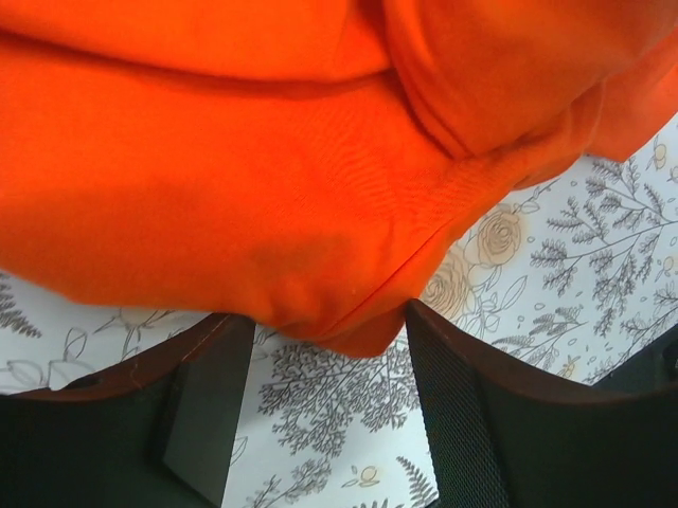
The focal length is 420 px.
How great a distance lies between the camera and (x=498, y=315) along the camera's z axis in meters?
0.20

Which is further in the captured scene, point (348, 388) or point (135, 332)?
point (348, 388)

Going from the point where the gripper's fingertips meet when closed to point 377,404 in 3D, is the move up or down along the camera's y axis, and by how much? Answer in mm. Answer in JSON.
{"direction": "down", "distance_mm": 47}

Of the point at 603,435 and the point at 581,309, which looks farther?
the point at 581,309

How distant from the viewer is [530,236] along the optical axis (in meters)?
0.20

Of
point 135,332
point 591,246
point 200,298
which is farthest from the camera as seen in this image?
point 591,246

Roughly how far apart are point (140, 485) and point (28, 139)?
0.268ft

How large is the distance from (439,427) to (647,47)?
0.15 meters

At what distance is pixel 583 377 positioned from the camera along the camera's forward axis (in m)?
0.24

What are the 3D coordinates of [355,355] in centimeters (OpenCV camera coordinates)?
(0.9, 3.6, 15.5)

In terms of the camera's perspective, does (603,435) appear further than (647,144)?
No

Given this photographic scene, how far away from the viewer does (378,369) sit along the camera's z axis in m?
0.18

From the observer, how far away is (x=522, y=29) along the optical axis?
0.12 meters

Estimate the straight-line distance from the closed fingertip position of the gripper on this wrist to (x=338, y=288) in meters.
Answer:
0.02

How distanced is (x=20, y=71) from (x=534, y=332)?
0.23 m

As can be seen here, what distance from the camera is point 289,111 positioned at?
129 mm

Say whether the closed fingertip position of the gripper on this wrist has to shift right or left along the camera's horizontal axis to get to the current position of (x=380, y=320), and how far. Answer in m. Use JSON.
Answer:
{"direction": "right", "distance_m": 0.019}

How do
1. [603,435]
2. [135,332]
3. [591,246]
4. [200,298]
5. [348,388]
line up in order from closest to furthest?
[603,435], [200,298], [135,332], [348,388], [591,246]

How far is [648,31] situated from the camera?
14.2 cm

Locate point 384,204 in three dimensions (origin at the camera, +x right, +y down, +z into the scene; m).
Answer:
(0.017, -0.017, 0.135)

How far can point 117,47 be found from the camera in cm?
10.3

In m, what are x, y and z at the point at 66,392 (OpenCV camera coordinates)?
(-0.042, 0.022, 0.066)

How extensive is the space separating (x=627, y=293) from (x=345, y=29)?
22.2cm

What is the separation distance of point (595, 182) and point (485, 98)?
119 mm

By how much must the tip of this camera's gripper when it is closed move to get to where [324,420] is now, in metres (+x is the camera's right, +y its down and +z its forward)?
(-0.001, 0.051, 0.025)

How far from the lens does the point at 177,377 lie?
0.260 ft

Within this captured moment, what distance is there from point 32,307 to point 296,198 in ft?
0.29
